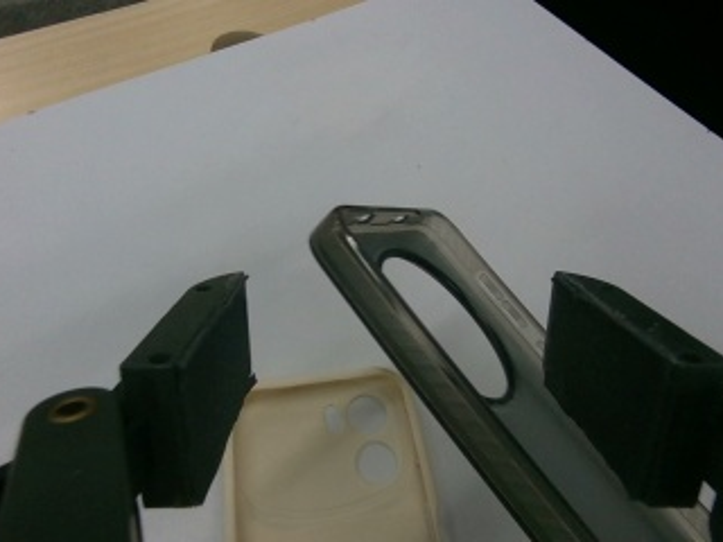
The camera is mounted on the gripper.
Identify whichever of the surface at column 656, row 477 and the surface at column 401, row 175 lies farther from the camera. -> Of the surface at column 656, row 477 and the surface at column 401, row 175, the more remote from the camera is the surface at column 401, row 175.
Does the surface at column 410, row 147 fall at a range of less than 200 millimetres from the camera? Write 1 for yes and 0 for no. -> 0
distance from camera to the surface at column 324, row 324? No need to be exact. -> From where the picture was taken, the surface at column 324, row 324 is about 242 millimetres away.
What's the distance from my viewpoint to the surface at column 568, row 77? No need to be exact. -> Measured from the camera, the surface at column 568, row 77 is 376 millimetres away.
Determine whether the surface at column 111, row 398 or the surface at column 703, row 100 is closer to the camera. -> Between the surface at column 111, row 398 and the surface at column 703, row 100, the one closer to the camera is the surface at column 111, row 398.
